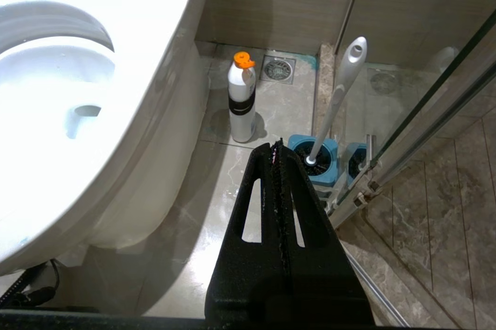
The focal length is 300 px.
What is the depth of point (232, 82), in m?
0.598
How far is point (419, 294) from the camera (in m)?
0.605
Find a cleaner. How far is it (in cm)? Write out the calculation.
Position in the image: (241, 100)
Edge pixels: (228, 96), (255, 96)
Size in pixels = 255 - 228 = 27 px
Real size: about 5.8 cm
Depth = focal length * real size / size in pixels = 300 * 5.8 / 27 = 64.4 cm
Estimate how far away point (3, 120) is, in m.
0.499
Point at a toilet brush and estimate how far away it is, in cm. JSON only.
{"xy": [339, 88], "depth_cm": 39.5}
